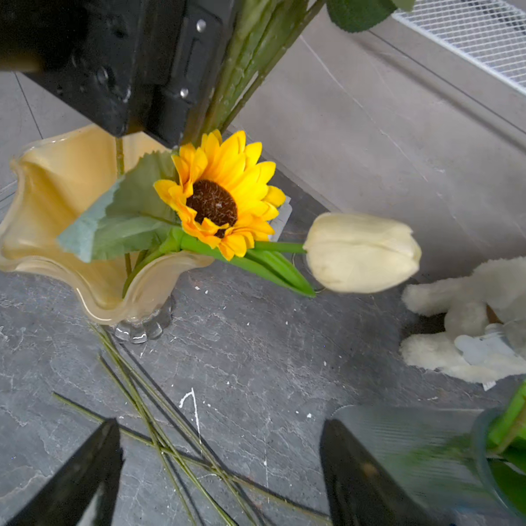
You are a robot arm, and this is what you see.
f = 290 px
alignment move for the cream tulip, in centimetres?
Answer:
5.5 to the right, then 3.9 up
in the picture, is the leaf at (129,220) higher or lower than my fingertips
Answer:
higher
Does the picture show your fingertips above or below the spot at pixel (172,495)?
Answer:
above
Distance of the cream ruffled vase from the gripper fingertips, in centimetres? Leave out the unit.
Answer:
19.4
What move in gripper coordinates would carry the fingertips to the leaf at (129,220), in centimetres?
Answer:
5.5 to the left, then 3.5 up, then 9.2 forward
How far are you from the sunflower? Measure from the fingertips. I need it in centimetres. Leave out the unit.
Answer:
10.7
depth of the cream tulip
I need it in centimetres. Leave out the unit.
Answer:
12.0
